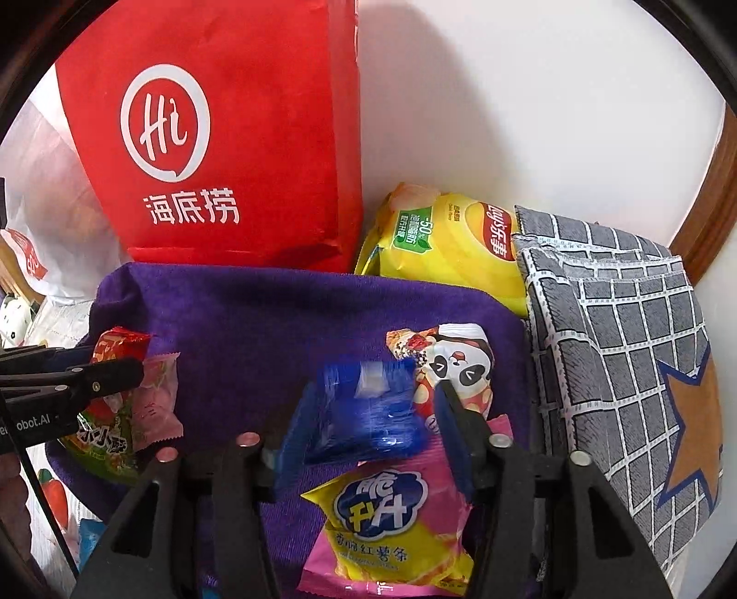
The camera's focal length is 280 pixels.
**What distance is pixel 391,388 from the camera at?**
approx. 10.8 cm

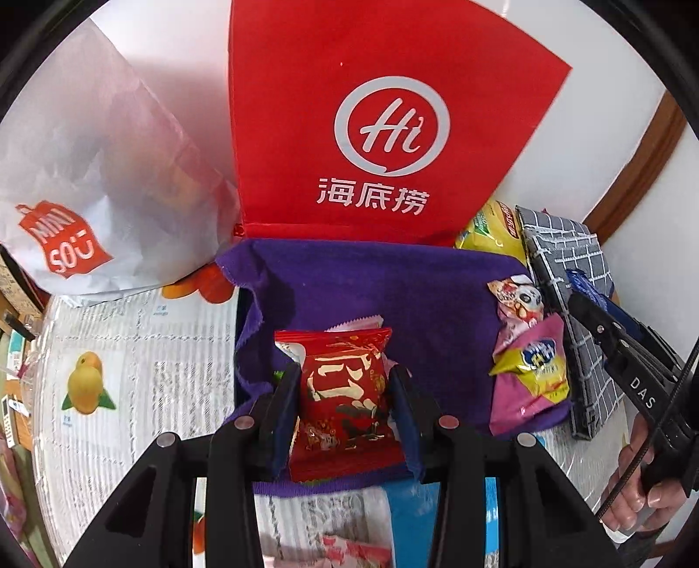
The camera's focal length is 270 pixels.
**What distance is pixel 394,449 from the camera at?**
approx. 9.8 cm

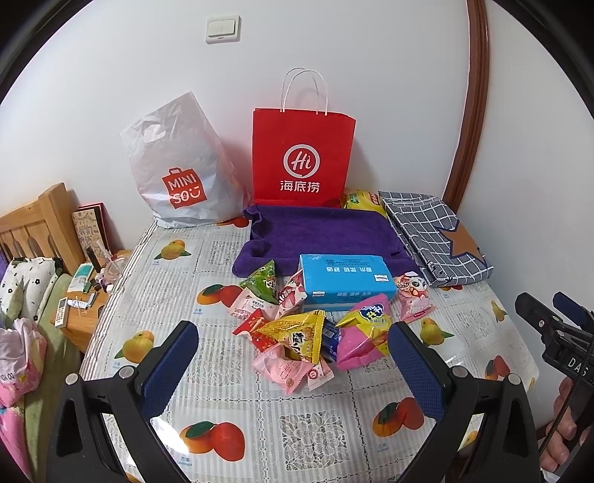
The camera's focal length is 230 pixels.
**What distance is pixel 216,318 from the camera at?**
approx. 34.1 cm

